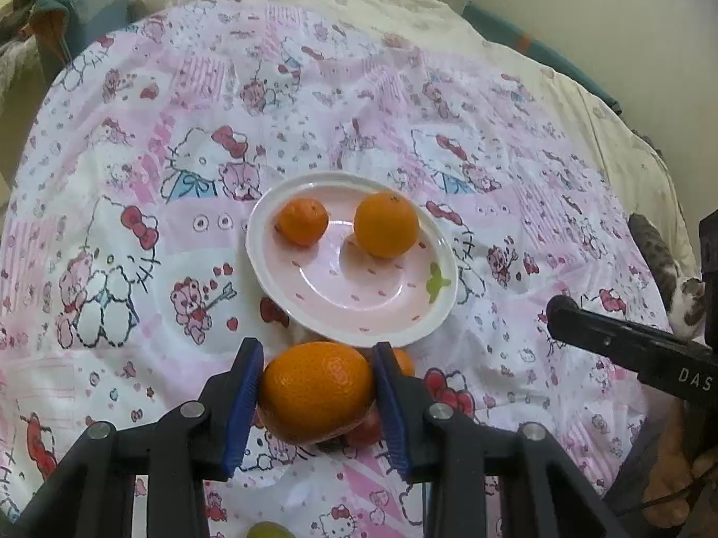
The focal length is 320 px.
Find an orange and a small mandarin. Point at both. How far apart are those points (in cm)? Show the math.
Orange: at (385, 227), depth ≈ 28.4 cm
Small mandarin: at (302, 220), depth ≈ 28.0 cm
Difference in the image plane ≈ 7.4 cm
Depth difference = 28.4 − 28.0 = 0.4 cm
Distance = √(difference in the image plane² + depth difference²) = √(7.4² + 0.4²) = 7.4 cm
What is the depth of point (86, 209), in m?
0.240
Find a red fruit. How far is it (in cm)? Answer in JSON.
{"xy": [365, 432], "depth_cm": 19.8}
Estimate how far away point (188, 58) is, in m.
0.412
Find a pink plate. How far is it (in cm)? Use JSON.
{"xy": [418, 324], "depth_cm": 25.3}
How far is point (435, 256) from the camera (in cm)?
30.9
